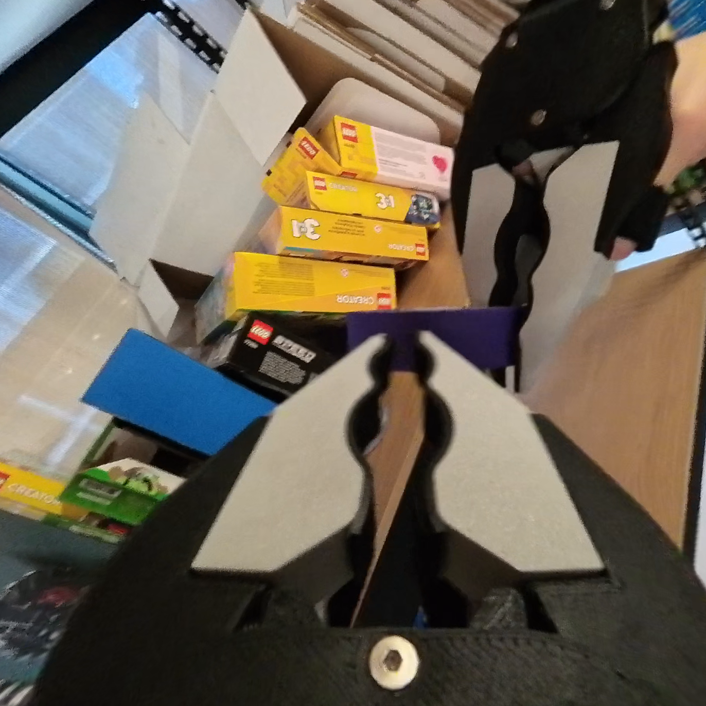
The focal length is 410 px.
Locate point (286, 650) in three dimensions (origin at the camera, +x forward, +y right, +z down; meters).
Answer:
(0.051, -0.008, 0.037)

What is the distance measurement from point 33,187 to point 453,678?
1.014 m

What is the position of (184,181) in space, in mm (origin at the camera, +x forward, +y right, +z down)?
(594, -214, -224)

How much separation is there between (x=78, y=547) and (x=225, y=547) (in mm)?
274

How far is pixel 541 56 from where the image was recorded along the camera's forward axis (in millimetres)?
170

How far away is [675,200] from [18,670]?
1.055 m

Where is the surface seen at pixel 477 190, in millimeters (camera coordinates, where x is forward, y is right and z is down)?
(193, 60, -76)

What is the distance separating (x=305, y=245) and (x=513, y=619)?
0.433 metres

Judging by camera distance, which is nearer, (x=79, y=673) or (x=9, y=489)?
(x=79, y=673)

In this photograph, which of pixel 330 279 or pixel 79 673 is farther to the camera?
pixel 330 279

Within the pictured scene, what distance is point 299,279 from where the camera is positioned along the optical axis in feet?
1.530

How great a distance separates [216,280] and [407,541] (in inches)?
14.56

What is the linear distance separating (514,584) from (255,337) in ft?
1.320

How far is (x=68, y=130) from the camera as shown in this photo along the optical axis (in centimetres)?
85.9

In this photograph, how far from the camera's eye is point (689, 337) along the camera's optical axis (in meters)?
0.700

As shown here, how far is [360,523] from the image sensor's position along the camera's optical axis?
0.232 ft

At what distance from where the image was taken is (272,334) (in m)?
0.448

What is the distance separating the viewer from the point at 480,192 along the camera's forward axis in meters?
0.191

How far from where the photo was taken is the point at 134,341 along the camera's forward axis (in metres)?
0.405

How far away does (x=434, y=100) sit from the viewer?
56.2 cm

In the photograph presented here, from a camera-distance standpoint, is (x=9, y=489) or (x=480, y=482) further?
(x=9, y=489)
